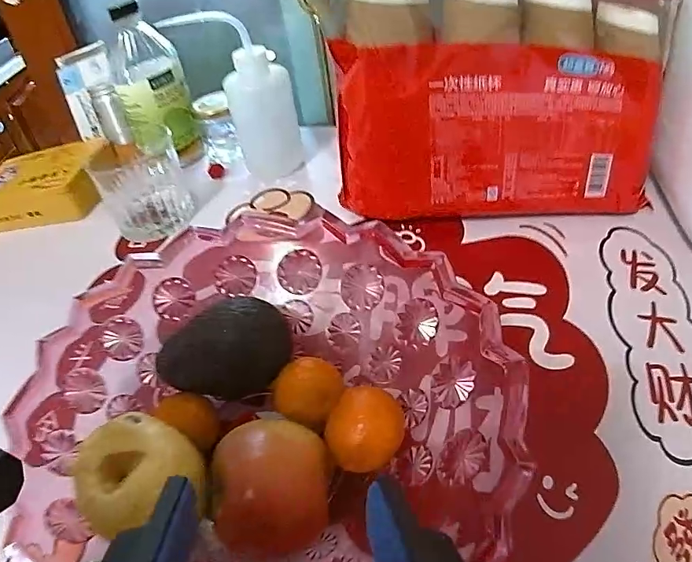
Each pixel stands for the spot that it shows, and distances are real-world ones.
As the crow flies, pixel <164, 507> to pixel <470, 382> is 17.8 cm.
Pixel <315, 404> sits 25.0 cm from the camera.
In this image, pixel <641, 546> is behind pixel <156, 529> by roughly 12.5 cm.
